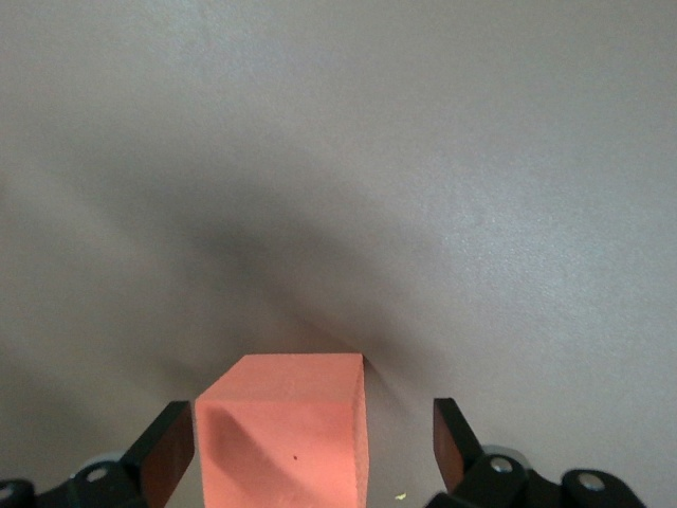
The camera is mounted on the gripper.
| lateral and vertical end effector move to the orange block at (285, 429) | Left by 0.01 m, down by 0.00 m. |
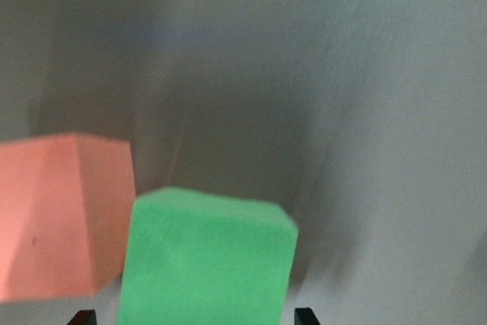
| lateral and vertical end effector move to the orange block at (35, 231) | Left by 0.06 m, up by 0.05 m. |
